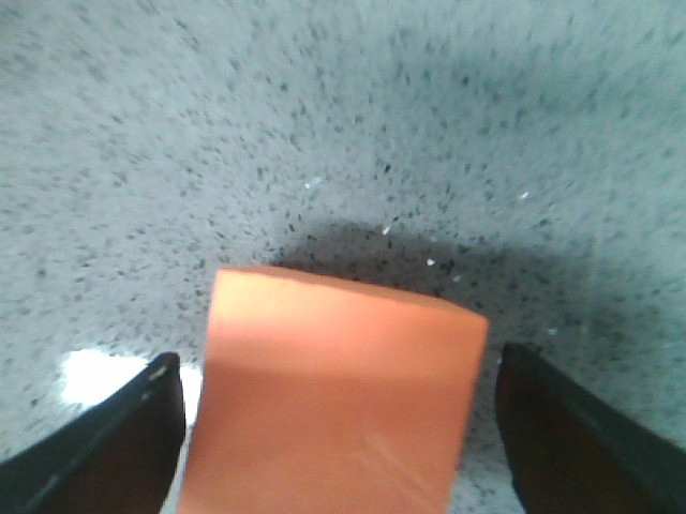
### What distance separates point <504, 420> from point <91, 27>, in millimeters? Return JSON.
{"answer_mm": 176}

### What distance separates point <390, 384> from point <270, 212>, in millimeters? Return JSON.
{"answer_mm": 86}

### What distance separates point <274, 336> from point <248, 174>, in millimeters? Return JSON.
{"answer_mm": 83}

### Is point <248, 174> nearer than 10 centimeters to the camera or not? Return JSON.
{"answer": false}

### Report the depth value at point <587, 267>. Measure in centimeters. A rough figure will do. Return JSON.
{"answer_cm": 17}

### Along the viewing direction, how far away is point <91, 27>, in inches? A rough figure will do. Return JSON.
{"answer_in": 7}

